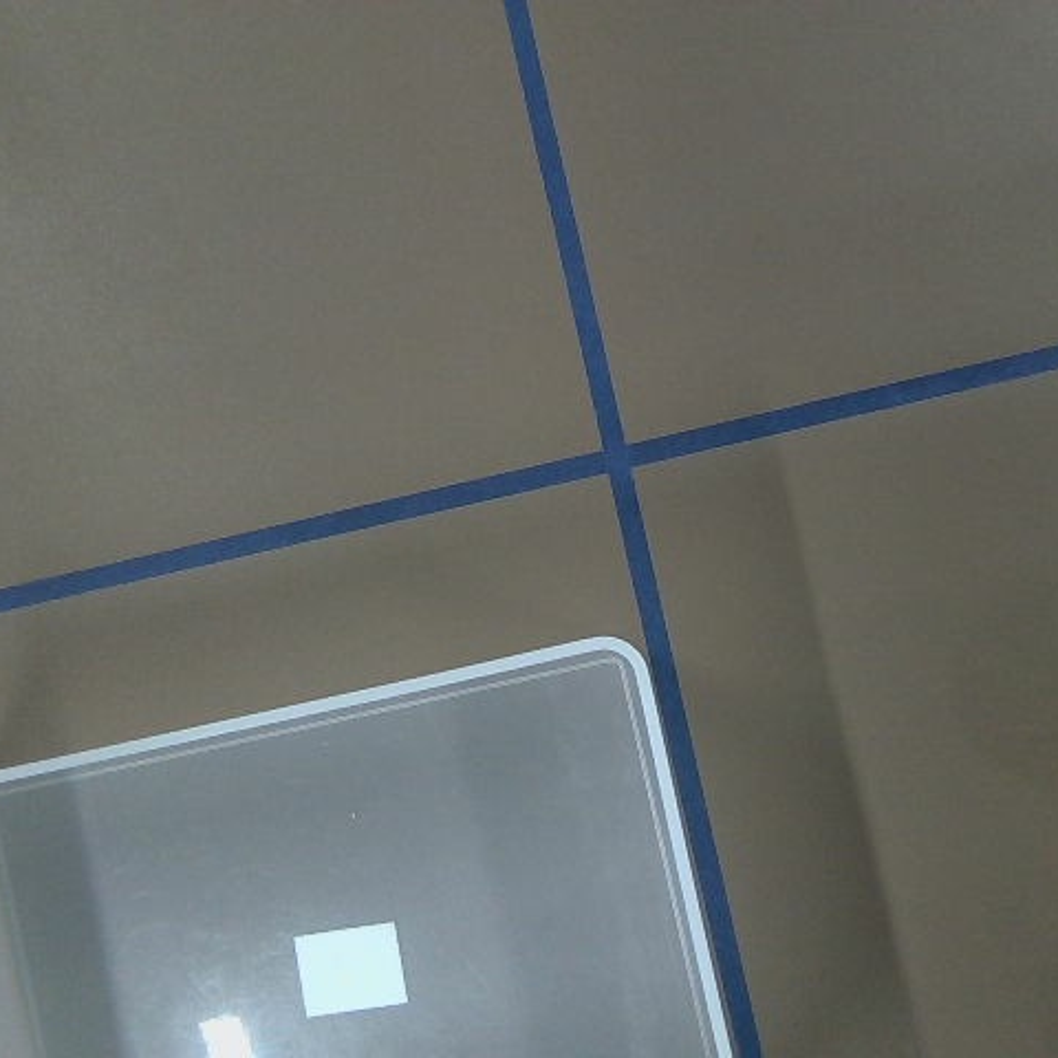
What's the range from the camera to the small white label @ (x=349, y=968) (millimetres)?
444 millimetres

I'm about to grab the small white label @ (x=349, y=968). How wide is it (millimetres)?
45 millimetres

